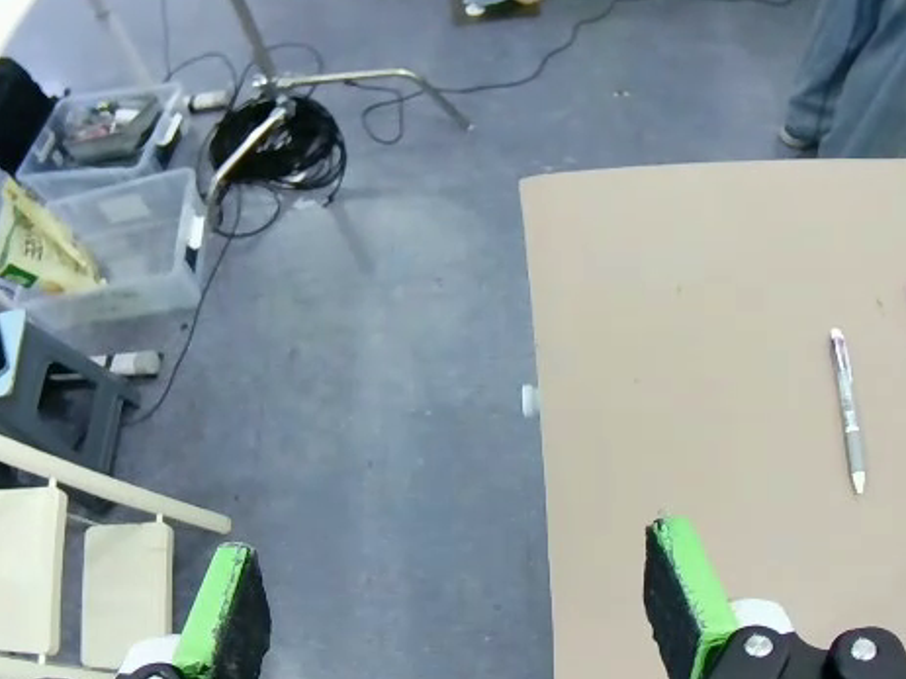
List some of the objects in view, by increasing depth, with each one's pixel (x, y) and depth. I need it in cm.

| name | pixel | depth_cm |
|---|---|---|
| silver pen | [840, 357] | 52.0 |
| clear plastic bin | [137, 233] | 194.8 |
| clear plastic bin | [51, 177] | 195.4 |
| coiled black cable | [306, 153] | 196.8 |

